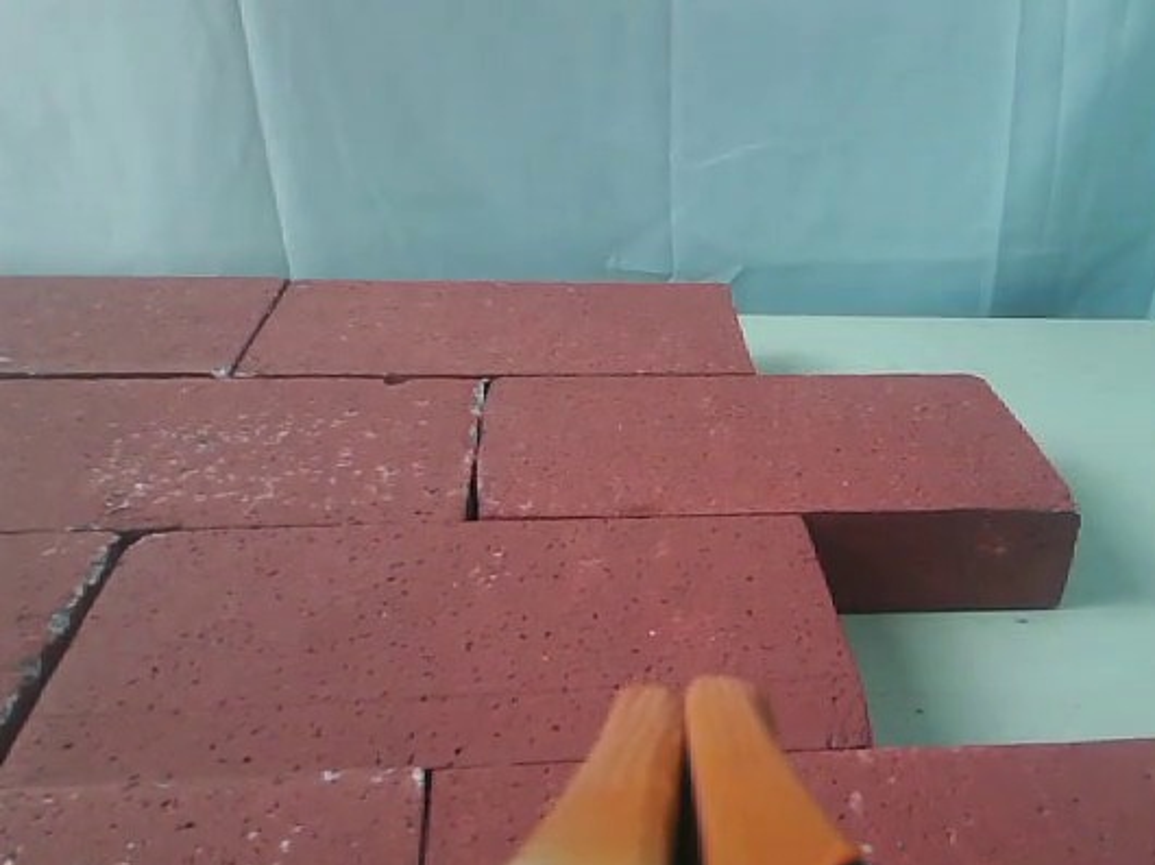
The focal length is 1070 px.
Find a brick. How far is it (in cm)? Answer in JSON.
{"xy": [763, 447], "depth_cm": 44.9}
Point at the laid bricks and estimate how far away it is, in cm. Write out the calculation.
Position in the image: (439, 622)
Edges: (63, 660), (841, 629)
Span in the image = √((841 - 63)² + (660 - 629)²) = 779 px
Physical span ≈ 23.7 cm
Depth = focal length · physical span / span in the image = 1070 · 23.7 / 779 = 32.6 cm
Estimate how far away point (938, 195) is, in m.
0.697
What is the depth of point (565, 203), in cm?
68.9
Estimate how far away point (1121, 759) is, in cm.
30.9
